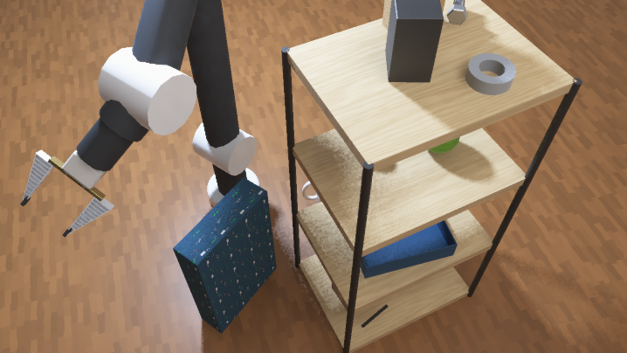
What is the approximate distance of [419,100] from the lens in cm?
67.3

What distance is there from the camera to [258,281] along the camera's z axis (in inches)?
46.11

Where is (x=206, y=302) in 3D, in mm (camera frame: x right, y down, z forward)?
(-205, 242, 1029)

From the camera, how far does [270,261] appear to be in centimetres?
117.2

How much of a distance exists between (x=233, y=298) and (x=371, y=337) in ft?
0.961

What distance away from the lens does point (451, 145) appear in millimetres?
849

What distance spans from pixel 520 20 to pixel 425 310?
1105 millimetres

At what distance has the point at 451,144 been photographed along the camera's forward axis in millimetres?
848

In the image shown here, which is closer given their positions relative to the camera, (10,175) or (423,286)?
(423,286)

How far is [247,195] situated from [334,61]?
1.168 feet

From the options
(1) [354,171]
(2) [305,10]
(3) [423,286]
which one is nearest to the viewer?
(1) [354,171]

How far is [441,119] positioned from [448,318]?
0.635m

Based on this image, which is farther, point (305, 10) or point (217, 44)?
point (305, 10)

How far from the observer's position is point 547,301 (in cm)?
117.6

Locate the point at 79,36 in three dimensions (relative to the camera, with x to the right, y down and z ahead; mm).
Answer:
(-774, -463, 1744)

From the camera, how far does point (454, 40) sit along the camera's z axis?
74.4cm

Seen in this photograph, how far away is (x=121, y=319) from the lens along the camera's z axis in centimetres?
115.1
